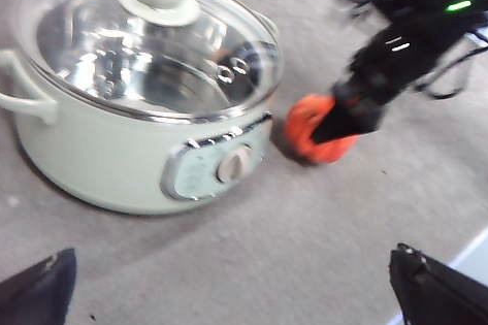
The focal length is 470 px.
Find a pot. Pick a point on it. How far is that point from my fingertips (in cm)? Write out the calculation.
Where the fingertips would meet: at (235, 261), depth ~ 13.3 cm
Pot: at (130, 116), depth ~ 34.5 cm
Forward = object depth - fingertip depth = 34.5 - 13.3 = 21.2 cm
Right of the fingertips ~ -7.7 cm
Down from the fingertips ~ -6.4 cm
Total distance = sqrt(forward**2 + right**2 + down**2) = sqrt(21.2**2 + (-7.7)**2 + (-6.4)**2) = 23.4 cm
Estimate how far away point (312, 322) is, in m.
0.419
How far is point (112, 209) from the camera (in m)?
0.435
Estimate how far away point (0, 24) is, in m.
0.610
